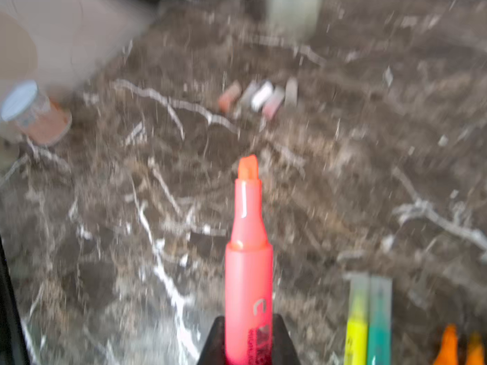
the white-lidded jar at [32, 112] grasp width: 6.9 cm
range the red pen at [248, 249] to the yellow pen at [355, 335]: 16.3 cm
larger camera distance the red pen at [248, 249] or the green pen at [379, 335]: The green pen
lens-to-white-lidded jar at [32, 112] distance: 36.9 cm
